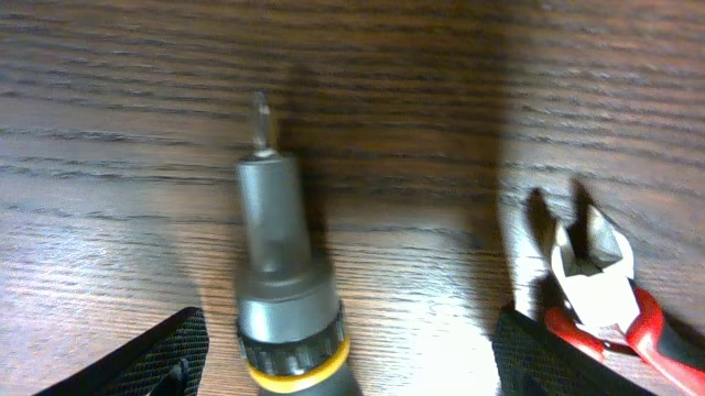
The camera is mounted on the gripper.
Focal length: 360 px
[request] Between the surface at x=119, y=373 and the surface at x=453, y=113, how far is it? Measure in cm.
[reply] The straight-line distance between the surface at x=453, y=113 and the surface at x=119, y=373 is 7.8 centimeters.
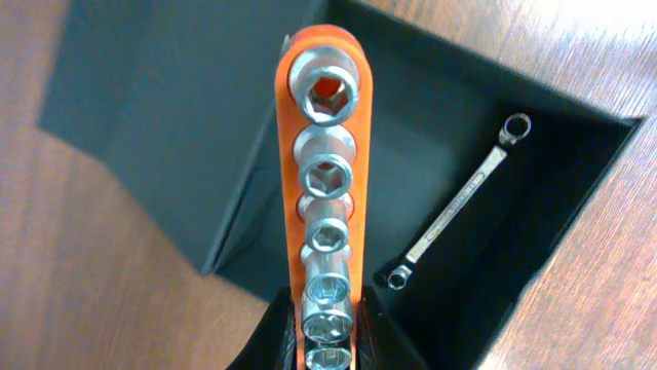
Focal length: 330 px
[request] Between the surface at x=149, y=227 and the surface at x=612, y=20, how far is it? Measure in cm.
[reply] The straight-line distance between the surface at x=612, y=20 and the surface at x=149, y=227 is 41.3 centimeters.
